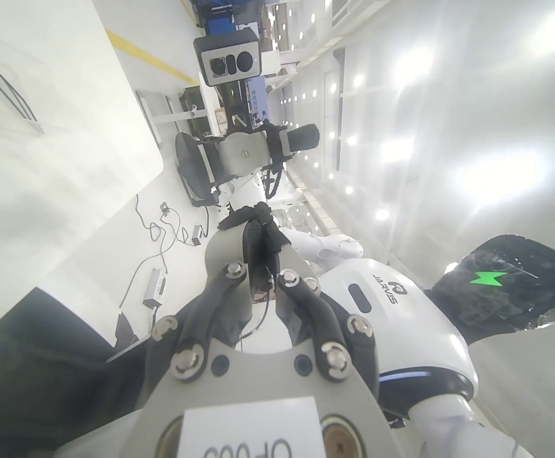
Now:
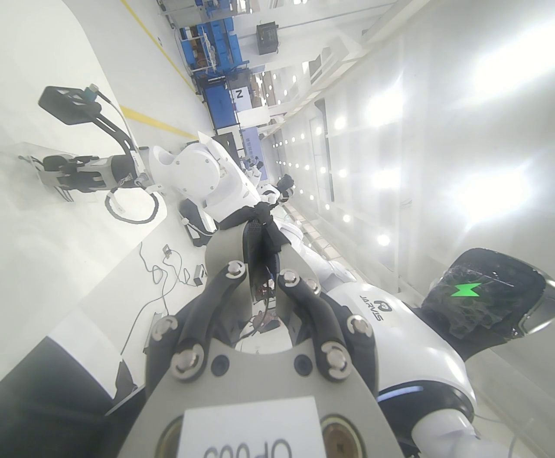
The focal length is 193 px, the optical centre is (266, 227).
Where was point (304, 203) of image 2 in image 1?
[307, 170]
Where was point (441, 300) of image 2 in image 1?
[457, 286]
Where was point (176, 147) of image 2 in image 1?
[173, 92]
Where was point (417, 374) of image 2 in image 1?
[427, 359]
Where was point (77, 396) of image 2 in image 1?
[77, 345]
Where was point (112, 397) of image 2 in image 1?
[113, 346]
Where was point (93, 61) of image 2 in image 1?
out of view
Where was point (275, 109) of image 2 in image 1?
[287, 55]
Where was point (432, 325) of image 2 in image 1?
[440, 309]
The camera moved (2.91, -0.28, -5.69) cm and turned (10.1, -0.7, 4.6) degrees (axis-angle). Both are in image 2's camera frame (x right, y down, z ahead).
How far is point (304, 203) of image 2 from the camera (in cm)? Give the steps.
Same point in image 1: (307, 170)
Lens distortion: small
Without the rotation = (307, 170) rotated by (-10.1, 0.7, -4.6) degrees = (305, 202)
Shift in x = 305 − 304 = 1 px, too small to triangulate
Estimated depth ≈ 743.6 cm
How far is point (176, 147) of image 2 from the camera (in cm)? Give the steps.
Same point in image 1: (173, 92)
Lens distortion: small
Without the rotation = (173, 92) rotated by (-10.1, 0.7, -4.6) degrees = (176, 145)
Shift in y = 145 − 147 = -2 px, too small to triangulate
Estimated depth ≈ 290.5 cm
